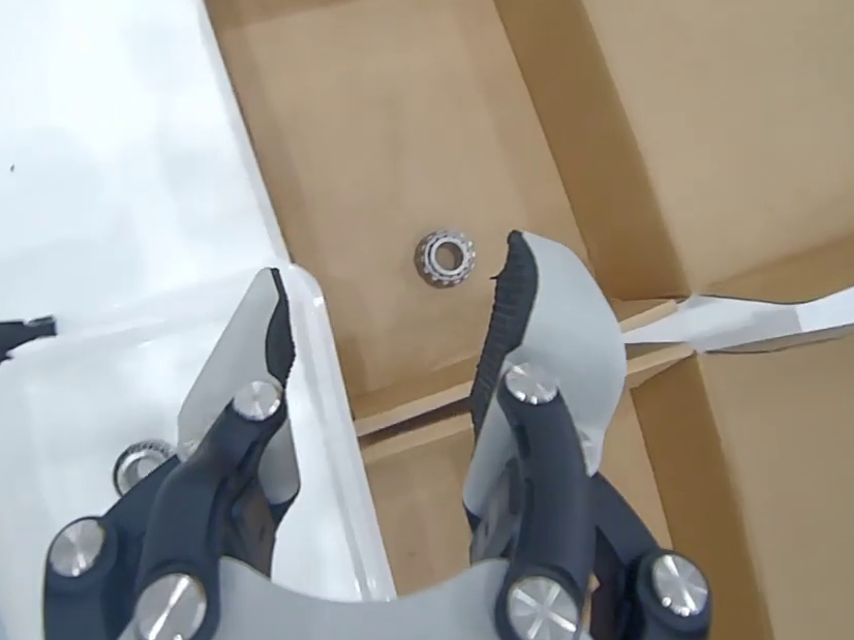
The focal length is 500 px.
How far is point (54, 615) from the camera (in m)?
0.06
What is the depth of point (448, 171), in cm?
33.8
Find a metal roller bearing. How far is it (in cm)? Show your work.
Position in the image: (444, 257)
Opposite edges: (415, 258), (474, 258)
Span in the image = 474 − 415 = 59 px
Physical span ≈ 3.8 cm
Distance from the camera = focal length × physical span ÷ span in the image = 500 × 3.8 ÷ 59 = 32.2 cm
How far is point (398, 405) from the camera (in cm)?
25.9
